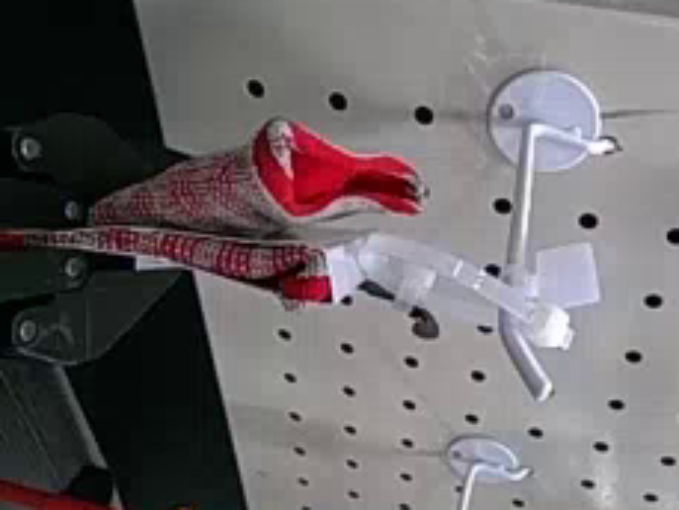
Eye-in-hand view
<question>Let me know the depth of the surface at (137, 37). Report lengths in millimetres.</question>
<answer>249 mm</answer>
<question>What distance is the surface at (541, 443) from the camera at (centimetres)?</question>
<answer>28.0 cm</answer>
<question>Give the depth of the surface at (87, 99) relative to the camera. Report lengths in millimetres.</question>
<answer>280 mm</answer>
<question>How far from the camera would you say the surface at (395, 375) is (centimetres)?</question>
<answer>28.3 cm</answer>
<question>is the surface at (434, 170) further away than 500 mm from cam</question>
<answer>No</answer>
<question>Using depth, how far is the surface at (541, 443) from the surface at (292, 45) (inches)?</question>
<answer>7.8 in</answer>
